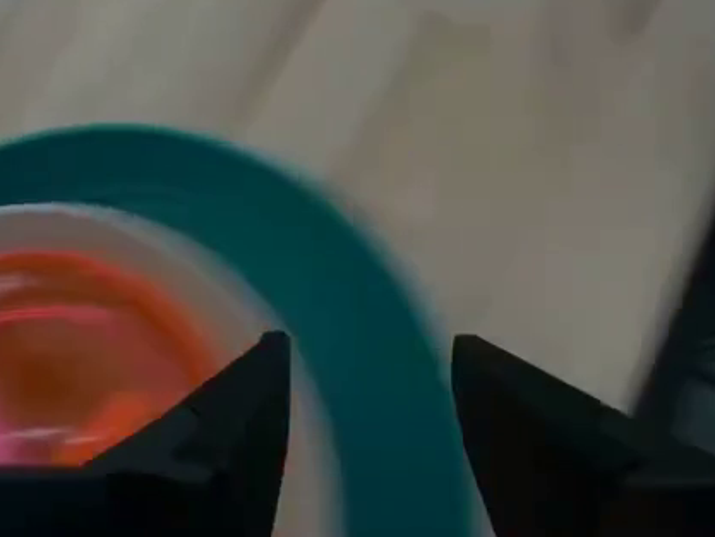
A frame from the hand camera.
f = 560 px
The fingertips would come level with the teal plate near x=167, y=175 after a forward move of 11 centimetres.
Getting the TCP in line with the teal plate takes 7 centimetres to the left and 2 centimetres up.
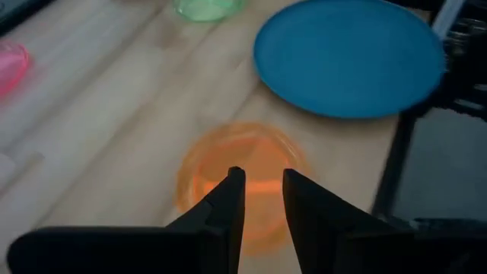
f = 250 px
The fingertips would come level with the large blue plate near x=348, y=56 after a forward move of 29 centimetres.
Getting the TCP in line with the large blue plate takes 14 centimetres to the right and 5 centimetres up.
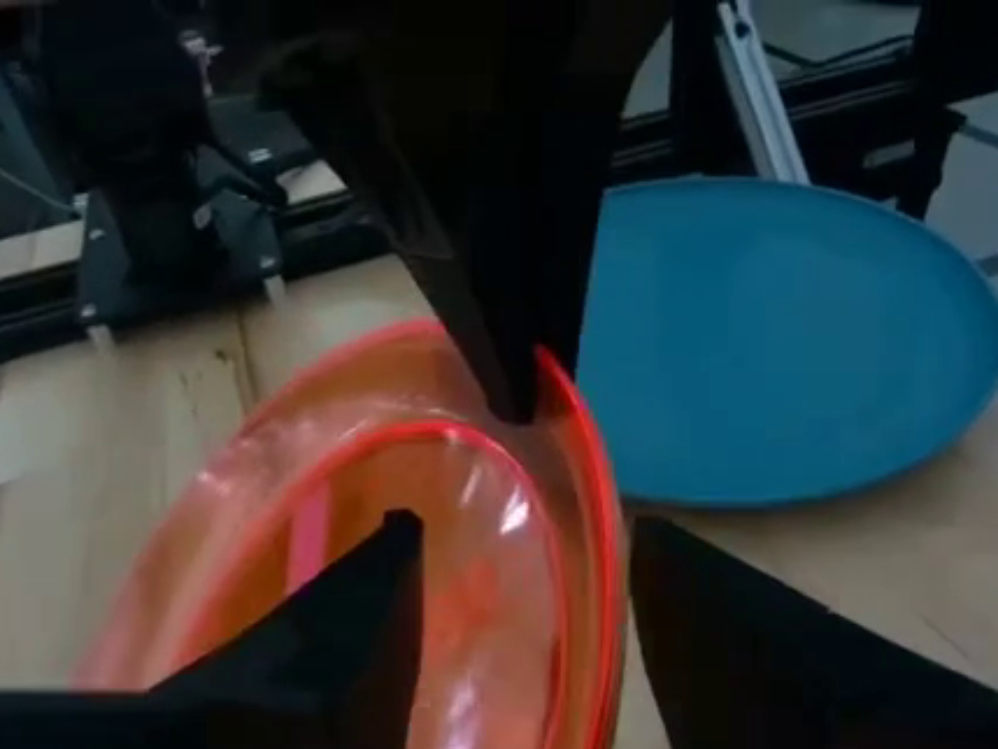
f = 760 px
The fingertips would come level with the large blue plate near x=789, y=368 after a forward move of 24 centimetres.
